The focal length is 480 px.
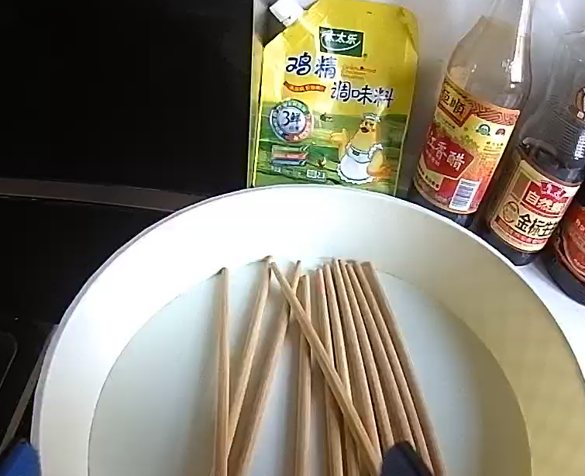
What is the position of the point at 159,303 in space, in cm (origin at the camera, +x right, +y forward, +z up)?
(-8.3, 28.5, -4.0)

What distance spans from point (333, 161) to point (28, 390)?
29.4cm

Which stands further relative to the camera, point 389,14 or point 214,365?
point 389,14

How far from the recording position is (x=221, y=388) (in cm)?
24.9

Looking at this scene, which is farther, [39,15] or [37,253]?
[37,253]

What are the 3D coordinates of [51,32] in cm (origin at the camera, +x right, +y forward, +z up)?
(-16.5, 29.1, 15.8)

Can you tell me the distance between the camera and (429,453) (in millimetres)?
241

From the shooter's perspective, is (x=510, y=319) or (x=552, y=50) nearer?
(x=510, y=319)

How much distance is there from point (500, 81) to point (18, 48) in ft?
1.159

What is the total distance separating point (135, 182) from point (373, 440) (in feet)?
0.910

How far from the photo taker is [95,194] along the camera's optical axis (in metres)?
0.387

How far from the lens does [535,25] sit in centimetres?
33.1

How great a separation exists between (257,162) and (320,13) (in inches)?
5.54

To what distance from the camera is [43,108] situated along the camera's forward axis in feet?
1.108

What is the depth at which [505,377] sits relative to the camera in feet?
0.936

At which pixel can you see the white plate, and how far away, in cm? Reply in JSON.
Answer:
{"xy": [553, 387], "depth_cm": 24.6}

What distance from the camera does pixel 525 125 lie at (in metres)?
0.345

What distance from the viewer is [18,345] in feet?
0.897
